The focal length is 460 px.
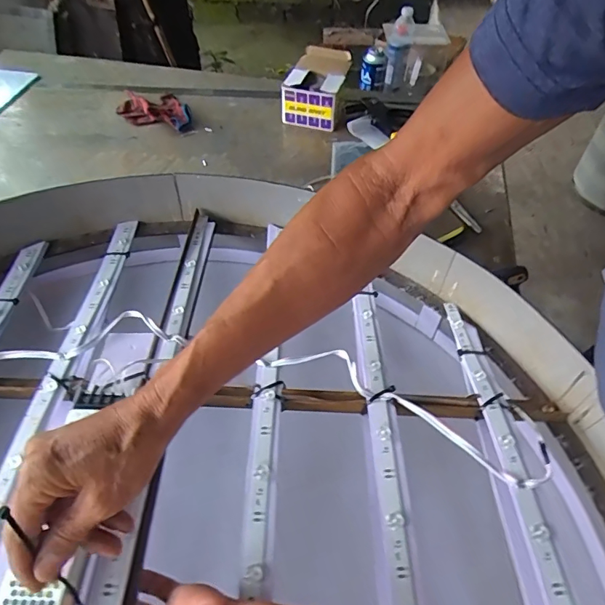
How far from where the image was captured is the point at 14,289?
55.8 centimetres

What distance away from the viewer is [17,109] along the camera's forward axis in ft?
3.233

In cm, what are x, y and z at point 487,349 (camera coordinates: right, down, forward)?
(21.3, 5.4, 52.4)

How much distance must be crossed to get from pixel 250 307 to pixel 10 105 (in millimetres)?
1010

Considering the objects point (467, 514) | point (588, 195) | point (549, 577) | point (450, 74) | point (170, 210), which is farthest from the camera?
point (588, 195)

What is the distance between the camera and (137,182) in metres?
0.596

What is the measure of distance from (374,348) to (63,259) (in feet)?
1.491

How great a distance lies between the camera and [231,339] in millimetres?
330

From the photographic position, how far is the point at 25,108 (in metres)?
0.990

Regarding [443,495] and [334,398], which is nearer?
[334,398]

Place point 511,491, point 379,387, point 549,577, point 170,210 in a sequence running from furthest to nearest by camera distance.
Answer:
1. point 170,210
2. point 379,387
3. point 511,491
4. point 549,577

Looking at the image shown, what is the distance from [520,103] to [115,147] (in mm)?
860

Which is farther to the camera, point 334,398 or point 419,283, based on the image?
point 419,283

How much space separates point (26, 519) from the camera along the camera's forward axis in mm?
282

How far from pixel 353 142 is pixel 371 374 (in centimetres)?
60.8

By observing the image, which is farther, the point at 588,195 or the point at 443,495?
the point at 588,195

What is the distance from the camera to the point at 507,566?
50.3 centimetres

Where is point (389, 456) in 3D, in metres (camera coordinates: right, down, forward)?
(0.078, 0.138, 0.408)

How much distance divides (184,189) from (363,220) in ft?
1.141

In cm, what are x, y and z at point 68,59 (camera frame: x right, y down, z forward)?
(-55.4, -57.5, 108.2)

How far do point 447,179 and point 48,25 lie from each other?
1.959 meters

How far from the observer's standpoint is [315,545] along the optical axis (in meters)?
0.523

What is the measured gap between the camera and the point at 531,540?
1.198 ft
